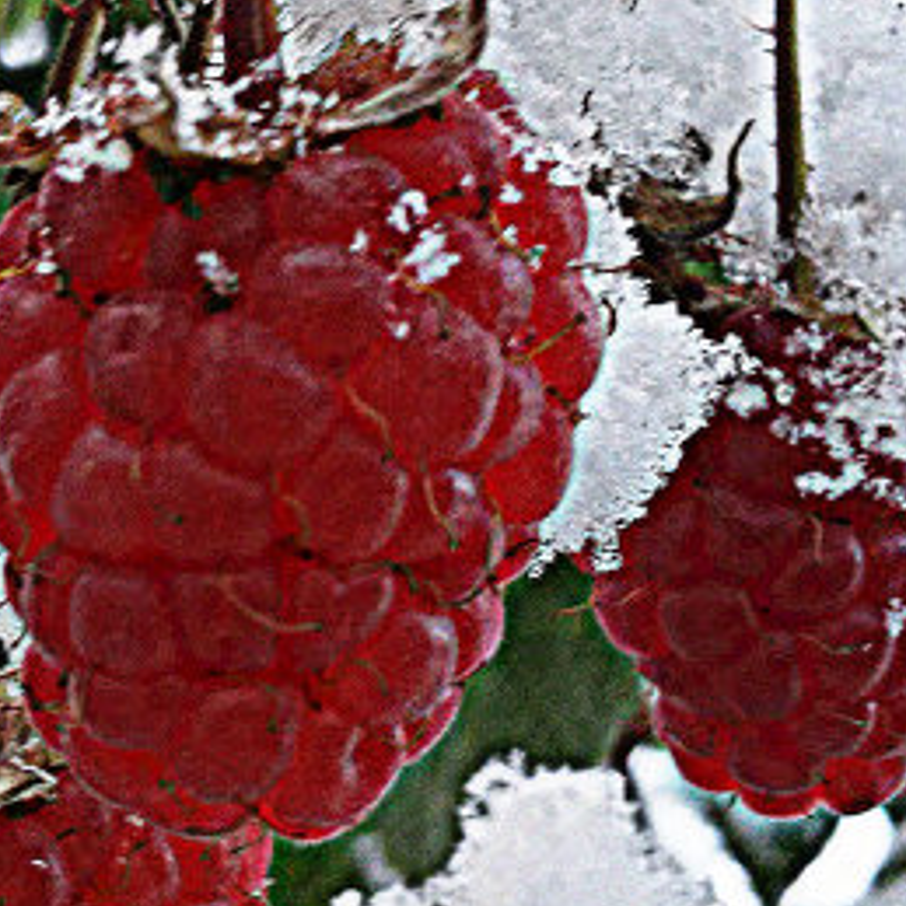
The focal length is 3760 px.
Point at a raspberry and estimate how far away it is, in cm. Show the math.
Pixel: (274, 453)
Edge pixels: (127, 802), (484, 82)
Apparent size = sqrt((484 - 127)^2 + (802 - 82)^2) = 804 px
Physical size: about 2.3 cm
Depth = focal length * physical size / apparent size = 3760 * 2.3 / 804 = 10.8 cm
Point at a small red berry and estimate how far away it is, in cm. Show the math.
Pixel: (802, 589)
Edge pixels: (778, 816), (827, 330)
Apparent size = sqrt((827 - 778)^2 + (816 - 330)^2) = 488 px
Physical size: about 1.8 cm
Depth = focal length * physical size / apparent size = 3760 * 1.8 / 488 = 13.9 cm
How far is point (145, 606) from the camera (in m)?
0.109
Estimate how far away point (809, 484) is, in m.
0.136
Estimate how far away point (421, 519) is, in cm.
11.0
